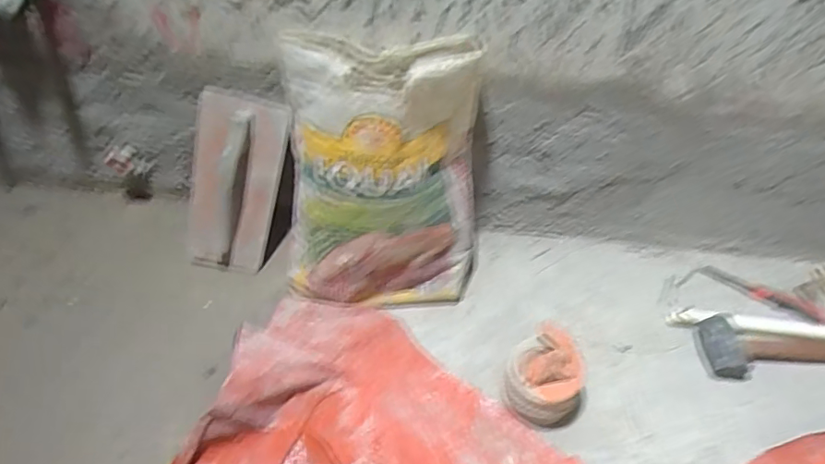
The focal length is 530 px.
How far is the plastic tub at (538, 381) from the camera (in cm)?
83.2
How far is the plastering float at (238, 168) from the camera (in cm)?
95.3
